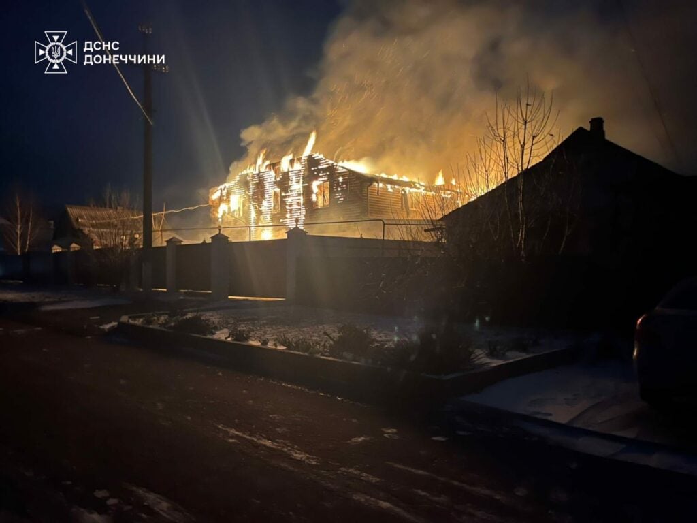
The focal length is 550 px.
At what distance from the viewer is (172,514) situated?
136 inches

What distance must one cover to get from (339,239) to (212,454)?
14.8 meters

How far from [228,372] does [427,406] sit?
124 inches

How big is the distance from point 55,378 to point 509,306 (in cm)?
858

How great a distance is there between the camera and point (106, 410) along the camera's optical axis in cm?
586

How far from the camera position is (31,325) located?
13.6 m

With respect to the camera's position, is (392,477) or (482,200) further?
(482,200)

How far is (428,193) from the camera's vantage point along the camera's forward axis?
29484mm

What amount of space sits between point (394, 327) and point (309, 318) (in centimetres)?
270

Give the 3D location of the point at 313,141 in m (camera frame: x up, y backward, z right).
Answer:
(7.25, -33.47, -2.13)

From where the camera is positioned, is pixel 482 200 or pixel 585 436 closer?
pixel 585 436

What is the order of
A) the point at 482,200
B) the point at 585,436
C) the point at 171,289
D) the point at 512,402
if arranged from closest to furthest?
the point at 585,436, the point at 512,402, the point at 482,200, the point at 171,289

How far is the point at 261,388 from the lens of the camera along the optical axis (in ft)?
23.1

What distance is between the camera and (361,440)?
198 inches

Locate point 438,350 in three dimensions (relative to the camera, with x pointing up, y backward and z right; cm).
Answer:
(-116, -719, 117)

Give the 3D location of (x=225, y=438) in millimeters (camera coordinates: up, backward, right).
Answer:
(-1603, -4984, -1111)

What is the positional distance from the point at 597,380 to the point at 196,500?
5646 mm

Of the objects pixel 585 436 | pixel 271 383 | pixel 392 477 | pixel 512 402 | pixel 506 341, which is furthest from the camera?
pixel 506 341

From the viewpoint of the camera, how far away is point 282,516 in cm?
345

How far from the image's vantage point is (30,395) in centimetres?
640

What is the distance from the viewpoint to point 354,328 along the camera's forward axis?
895 cm

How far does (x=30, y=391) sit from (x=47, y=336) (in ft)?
18.6
